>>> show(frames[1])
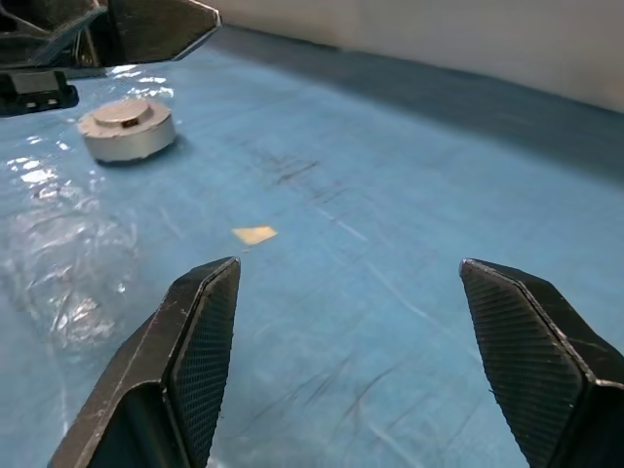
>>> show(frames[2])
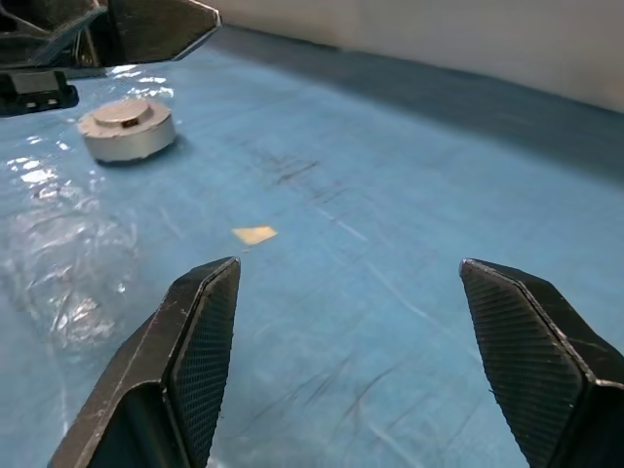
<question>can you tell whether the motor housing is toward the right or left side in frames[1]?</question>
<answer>left</answer>
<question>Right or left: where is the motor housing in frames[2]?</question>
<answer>left</answer>
